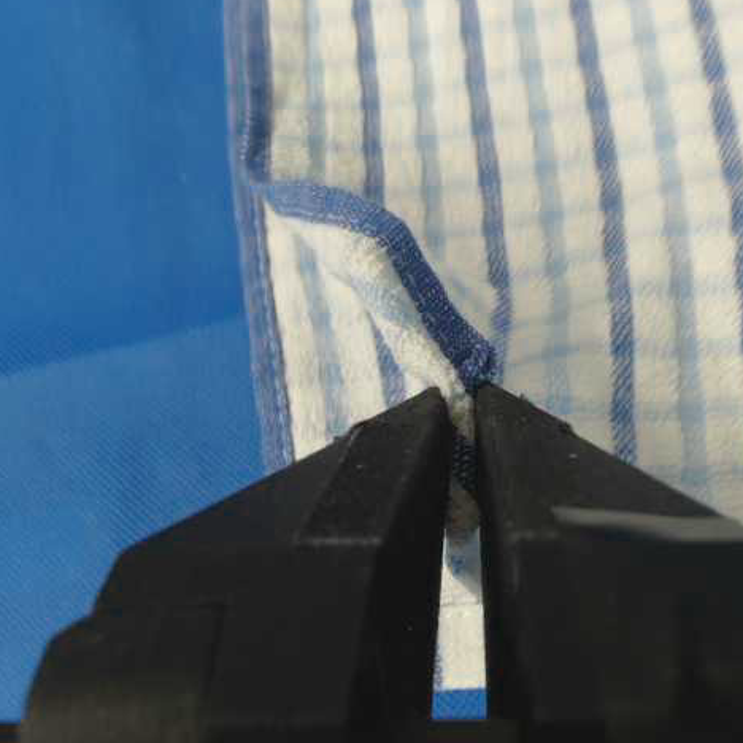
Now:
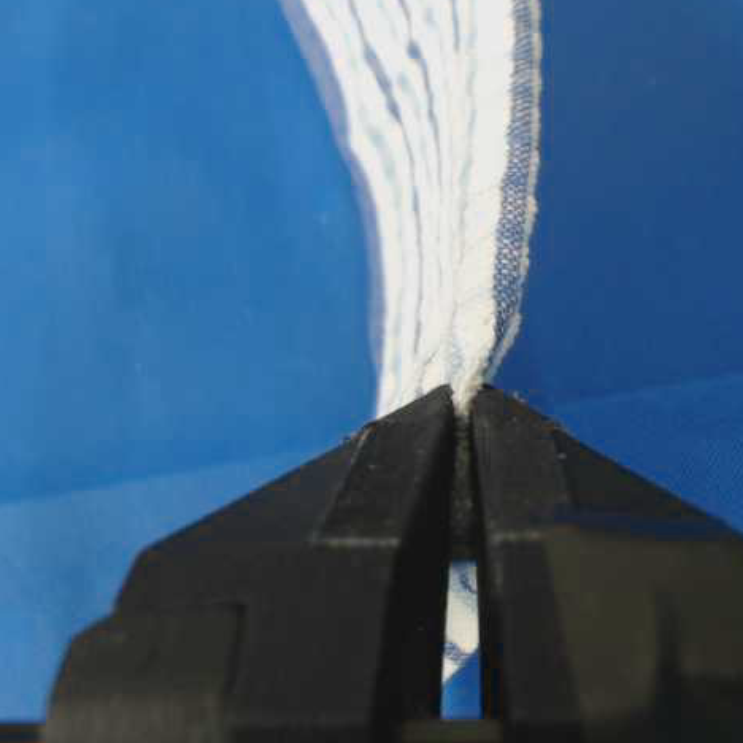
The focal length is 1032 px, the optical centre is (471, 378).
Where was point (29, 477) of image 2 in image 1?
[65, 324]
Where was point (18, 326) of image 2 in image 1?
[28, 122]
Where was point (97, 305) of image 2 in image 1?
[130, 85]
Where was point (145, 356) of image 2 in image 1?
[202, 150]
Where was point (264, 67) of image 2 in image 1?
out of view
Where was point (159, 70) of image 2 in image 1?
out of view
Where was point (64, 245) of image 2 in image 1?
[77, 7]
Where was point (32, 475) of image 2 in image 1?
[69, 321]
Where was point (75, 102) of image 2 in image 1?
out of view
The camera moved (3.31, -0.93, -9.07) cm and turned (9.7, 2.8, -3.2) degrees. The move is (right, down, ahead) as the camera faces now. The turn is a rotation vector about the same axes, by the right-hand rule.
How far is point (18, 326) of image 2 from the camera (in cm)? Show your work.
Match in image 1: (28, 122)
Lens distortion: small
Without the rotation = (28, 122) rotated by (-9.7, -2.8, 3.2) degrees = (-9, 273)
Parallax in y = 273 - 326 = -53 px
Pixels from centre = 273 - 378 = -105 px
Depth = (focal length · move down - pixels from centre · move ahead) / parallax = (1032 · (-0.93) - (-105) · (-9.07)) / (-53) = (-959.76 - 952.35) / (-53) = -1912.11 / (-53) = 36.1 cm
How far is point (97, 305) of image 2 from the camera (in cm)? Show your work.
Match in image 1: (130, 85)
Lens distortion: small
Without the rotation = (130, 85) rotated by (-9.7, -2.8, 3.2) degrees = (98, 244)
Parallax in y = 244 - 305 = -61 px
Pixels from centre = 244 - 378 = -134 px
Depth = (focal length · move down - pixels from centre · move ahead) / parallax = (1032 · (-0.93) - (-134) · (-9.07)) / (-61) = (-959.76 - 1215.38) / (-61) = -2175.14 / (-61) = 35.7 cm
